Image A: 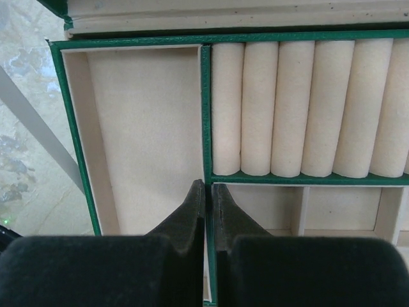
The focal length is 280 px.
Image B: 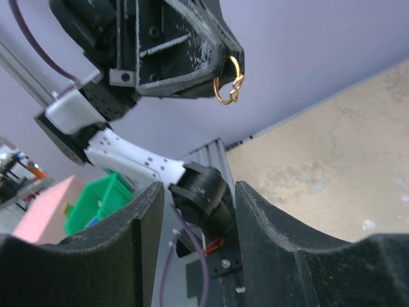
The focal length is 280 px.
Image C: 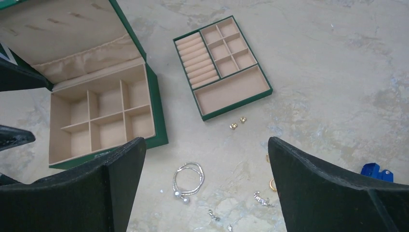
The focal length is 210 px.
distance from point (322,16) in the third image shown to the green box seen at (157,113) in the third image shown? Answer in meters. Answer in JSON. {"estimate_m": 0.436}
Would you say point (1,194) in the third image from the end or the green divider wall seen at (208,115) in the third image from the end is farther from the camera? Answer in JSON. {"estimate": "point (1,194) in the third image from the end"}
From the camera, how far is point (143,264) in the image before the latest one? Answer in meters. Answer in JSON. {"estimate_m": 0.095}
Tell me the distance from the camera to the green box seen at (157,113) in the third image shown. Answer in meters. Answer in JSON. {"estimate_m": 0.422}
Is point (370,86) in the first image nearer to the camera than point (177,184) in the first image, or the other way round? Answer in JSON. {"estimate": "point (370,86) in the first image"}
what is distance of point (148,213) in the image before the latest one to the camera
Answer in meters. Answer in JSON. {"estimate_m": 0.103}
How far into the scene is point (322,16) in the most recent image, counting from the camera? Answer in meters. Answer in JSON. {"estimate_m": 0.481}
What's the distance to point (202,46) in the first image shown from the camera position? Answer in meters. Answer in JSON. {"estimate_m": 0.124}
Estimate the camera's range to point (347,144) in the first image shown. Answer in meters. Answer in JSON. {"estimate_m": 0.137}
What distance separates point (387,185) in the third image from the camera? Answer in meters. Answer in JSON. {"estimate_m": 0.063}
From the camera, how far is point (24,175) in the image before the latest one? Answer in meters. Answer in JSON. {"estimate_m": 1.588}
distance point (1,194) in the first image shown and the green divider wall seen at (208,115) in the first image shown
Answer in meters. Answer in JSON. {"estimate_m": 0.213}
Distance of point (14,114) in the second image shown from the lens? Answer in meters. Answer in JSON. {"estimate_m": 0.691}
